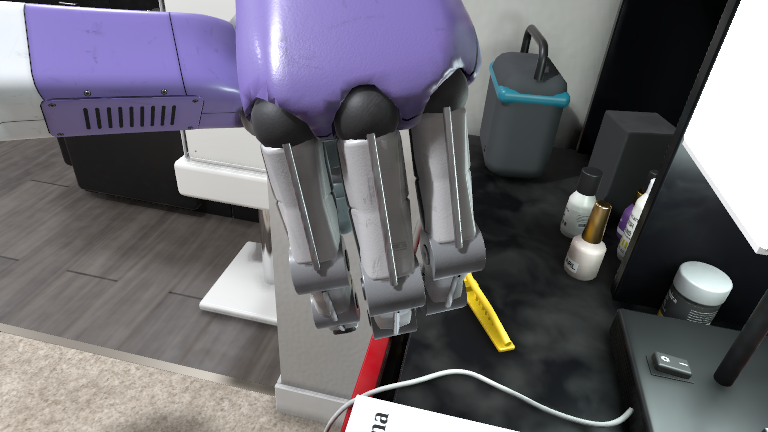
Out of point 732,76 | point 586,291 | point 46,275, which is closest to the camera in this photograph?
point 732,76

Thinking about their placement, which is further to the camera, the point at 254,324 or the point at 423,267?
the point at 254,324

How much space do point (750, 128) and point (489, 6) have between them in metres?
0.484

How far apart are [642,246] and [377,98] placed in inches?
14.64

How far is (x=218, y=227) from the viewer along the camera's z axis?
1.878m

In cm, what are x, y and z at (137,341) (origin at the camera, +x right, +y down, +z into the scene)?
(-68.4, 34.8, 140.1)

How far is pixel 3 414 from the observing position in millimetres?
1190

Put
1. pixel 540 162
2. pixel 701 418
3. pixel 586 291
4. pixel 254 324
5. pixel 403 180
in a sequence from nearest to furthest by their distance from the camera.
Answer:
pixel 403 180, pixel 701 418, pixel 586 291, pixel 540 162, pixel 254 324

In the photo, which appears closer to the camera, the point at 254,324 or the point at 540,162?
the point at 540,162

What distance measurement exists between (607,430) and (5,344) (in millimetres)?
1566

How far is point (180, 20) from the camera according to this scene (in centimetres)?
36.7

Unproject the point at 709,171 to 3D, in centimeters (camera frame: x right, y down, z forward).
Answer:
(18.4, -2.5, 28.5)

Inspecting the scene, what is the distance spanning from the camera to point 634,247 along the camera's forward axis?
423mm

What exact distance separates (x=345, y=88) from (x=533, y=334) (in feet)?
1.134

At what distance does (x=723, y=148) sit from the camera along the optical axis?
0.899ft

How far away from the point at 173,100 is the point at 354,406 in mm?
247

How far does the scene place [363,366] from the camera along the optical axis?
1.326ft

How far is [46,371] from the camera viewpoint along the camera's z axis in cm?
129.8

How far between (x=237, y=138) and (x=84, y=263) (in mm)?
865

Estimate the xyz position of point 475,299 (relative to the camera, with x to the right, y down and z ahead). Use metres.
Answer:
(0.079, 0.072, 0.437)

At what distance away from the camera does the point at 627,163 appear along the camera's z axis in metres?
0.525

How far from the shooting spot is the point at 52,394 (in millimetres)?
1243
